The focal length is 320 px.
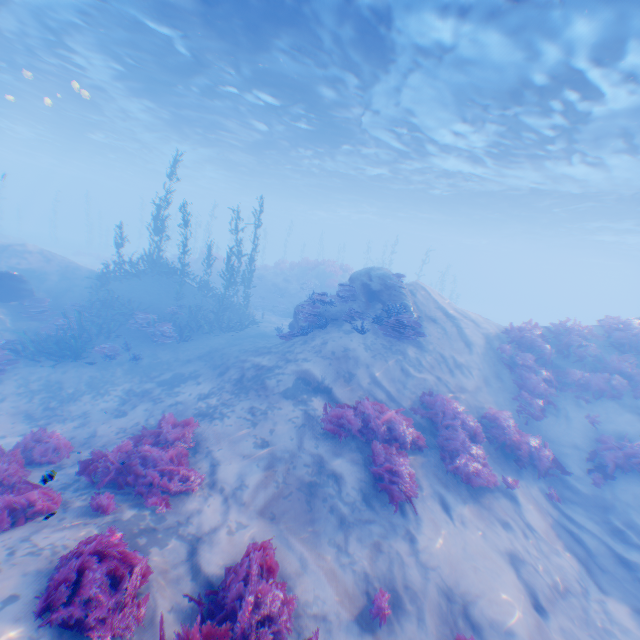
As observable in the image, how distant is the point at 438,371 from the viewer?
36.7 ft

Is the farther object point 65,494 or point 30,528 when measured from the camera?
point 65,494

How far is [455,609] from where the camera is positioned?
17.7 feet

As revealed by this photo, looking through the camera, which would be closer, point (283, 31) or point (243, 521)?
point (243, 521)

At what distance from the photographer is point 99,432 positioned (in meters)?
9.32

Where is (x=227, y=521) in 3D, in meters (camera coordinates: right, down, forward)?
(-1.73, 3.78, 6.00)

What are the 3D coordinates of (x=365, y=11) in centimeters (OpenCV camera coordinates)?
(146, -993, 1030)

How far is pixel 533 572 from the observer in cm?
666

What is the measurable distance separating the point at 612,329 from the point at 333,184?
29373mm

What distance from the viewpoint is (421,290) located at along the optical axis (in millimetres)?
14250

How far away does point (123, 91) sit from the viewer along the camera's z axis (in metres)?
20.3

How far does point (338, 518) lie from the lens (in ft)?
21.0

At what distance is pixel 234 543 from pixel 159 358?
32.9 feet

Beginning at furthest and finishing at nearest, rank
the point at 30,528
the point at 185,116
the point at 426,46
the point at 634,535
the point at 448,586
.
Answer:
the point at 185,116 → the point at 426,46 → the point at 634,535 → the point at 448,586 → the point at 30,528

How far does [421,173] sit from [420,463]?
2446 centimetres

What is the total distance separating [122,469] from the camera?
21.5 ft

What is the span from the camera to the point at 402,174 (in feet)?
89.5

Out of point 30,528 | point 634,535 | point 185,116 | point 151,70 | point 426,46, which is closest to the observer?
point 30,528

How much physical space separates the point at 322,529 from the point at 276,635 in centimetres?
200

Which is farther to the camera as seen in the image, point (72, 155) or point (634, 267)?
point (634, 267)

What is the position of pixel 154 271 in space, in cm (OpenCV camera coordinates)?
(-906, -265, 1752)

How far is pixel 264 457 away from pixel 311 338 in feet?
18.2

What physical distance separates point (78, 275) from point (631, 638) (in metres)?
23.2
